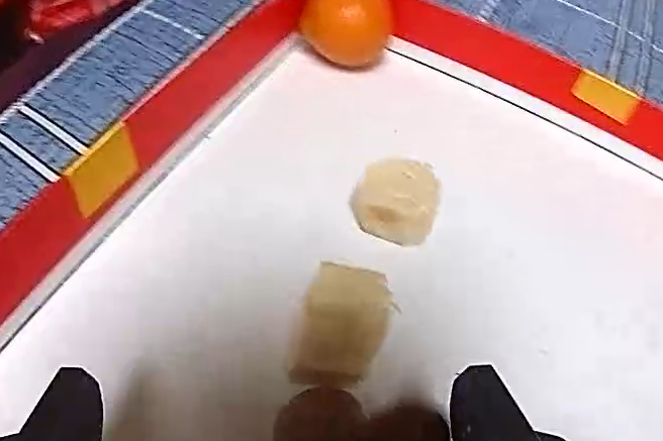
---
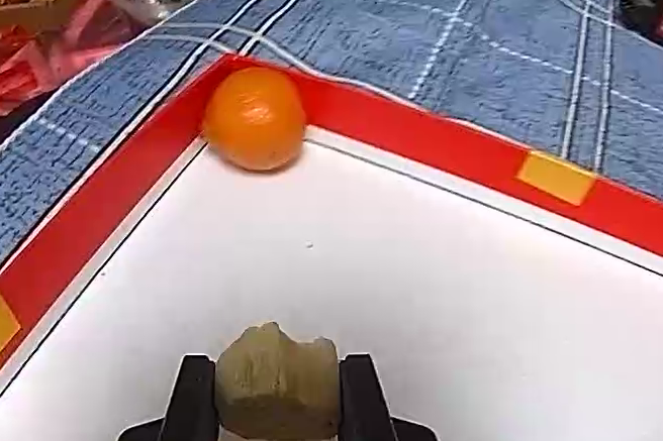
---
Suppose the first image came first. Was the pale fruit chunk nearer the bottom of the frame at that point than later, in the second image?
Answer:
no
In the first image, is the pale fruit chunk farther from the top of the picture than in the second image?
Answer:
no
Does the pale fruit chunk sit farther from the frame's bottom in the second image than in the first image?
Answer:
no
